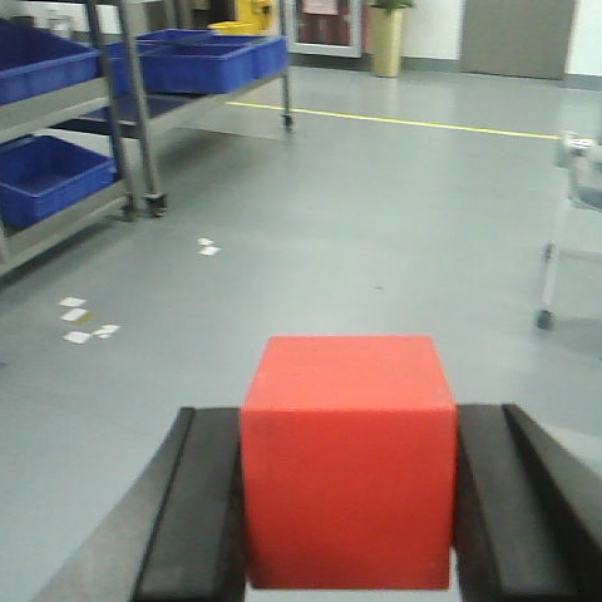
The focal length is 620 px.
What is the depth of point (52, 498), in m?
1.352
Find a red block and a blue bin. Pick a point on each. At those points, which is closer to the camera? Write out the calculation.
Red block: at (349, 417), depth ≈ 9.2 cm
Blue bin: at (3, 57), depth ≈ 230.9 cm
Comparison: 9.2 < 230.9
Closer to the camera: red block
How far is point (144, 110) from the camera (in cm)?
248.6
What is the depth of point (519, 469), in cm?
9.4
